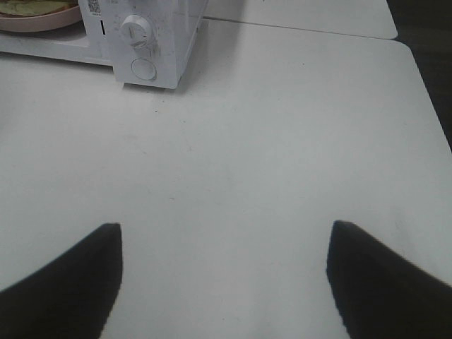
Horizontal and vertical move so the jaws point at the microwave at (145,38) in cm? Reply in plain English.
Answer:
Lining the jaws up with the microwave at (145,38) requires a translation of 9.4 cm to the left and 5.1 cm up.
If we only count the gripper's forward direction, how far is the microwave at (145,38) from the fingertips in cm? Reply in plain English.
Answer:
Only counting the approach direction, the microwave at (145,38) is forward of the fingertip plane by 37.5 cm.
